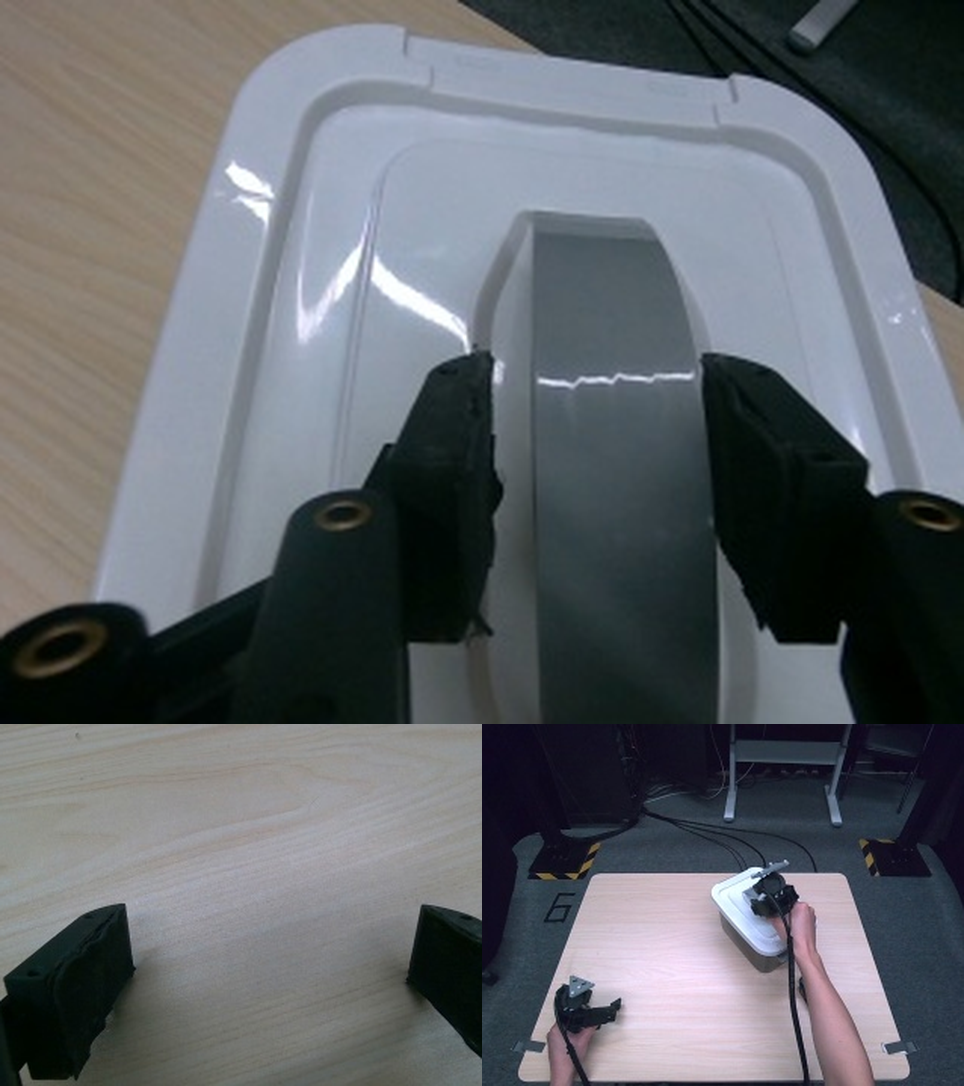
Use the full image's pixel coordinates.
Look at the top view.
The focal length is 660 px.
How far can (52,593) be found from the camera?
229mm

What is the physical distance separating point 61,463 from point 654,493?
9.32 inches

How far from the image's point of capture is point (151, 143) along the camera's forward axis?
314mm

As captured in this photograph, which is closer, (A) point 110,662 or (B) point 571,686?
(A) point 110,662

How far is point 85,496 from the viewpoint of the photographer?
0.243m

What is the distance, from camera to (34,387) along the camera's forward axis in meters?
0.258

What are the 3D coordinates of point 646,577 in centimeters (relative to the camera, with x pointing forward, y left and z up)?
(8.4, -2.2, -2.8)

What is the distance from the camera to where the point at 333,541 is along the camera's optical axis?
2.64 inches

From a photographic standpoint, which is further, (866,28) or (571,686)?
(866,28)

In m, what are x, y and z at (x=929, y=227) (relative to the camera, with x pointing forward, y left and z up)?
(1.180, -0.861, 0.258)

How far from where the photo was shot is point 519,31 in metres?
1.290

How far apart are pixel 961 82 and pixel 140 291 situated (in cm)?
177.3

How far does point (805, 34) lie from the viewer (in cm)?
135.2

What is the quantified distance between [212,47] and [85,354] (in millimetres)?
176

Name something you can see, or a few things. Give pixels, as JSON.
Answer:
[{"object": "lid", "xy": [281, 273]}, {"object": "grey strap handle", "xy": [612, 302]}]

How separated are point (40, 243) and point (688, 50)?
1357 millimetres

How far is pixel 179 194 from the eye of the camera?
30.3 cm

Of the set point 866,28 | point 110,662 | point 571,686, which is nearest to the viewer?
point 110,662
